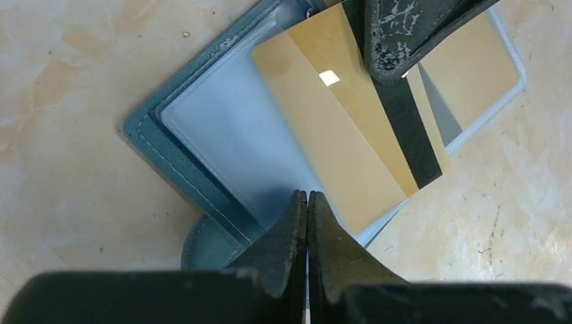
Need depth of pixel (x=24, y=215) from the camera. About 12.4cm.
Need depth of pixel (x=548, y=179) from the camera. About 22.7cm.
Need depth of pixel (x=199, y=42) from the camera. About 13.9cm.
